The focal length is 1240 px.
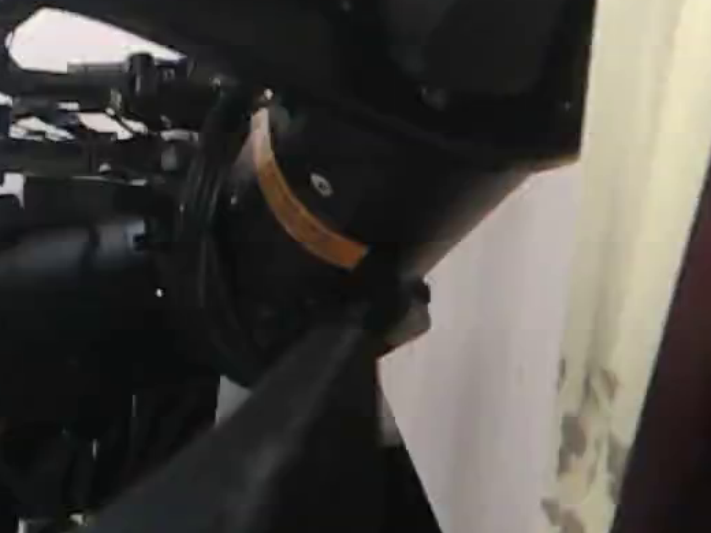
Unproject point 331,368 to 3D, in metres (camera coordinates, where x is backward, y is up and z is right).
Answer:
(-0.108, -0.008, -0.002)

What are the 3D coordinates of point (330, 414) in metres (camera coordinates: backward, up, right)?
(-0.102, -0.012, -0.002)

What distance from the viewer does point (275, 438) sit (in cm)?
9.6

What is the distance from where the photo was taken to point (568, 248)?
0.530 meters

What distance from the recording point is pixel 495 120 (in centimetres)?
23.9

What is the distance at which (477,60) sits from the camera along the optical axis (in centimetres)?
22.2

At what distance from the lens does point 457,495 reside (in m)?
0.693

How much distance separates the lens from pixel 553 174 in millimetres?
554

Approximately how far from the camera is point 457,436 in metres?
0.699

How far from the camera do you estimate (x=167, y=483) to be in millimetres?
89

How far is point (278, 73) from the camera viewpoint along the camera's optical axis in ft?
0.762
